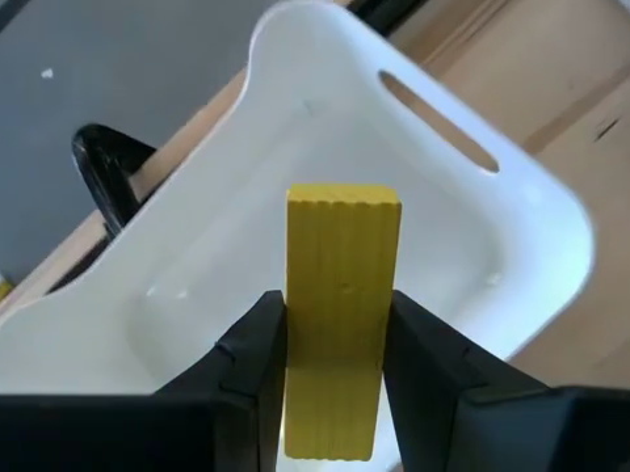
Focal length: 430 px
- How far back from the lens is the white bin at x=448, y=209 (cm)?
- Its depth is about 21.3 cm.
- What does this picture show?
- A gripper's two black fingers hold a yellow block above a white plastic tray.
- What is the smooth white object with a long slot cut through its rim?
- It is a white plastic tray or bin with a handle slot.
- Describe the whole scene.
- Two black gripper fingers hold a yellow rectangular block in the middle of the view. Behind it is a white tray with a slot-shaped opening near its rim. Light wood shows on the right, and a grey surface and a black curved part are on the left.
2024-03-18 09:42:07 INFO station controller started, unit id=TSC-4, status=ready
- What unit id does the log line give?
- TSC-4
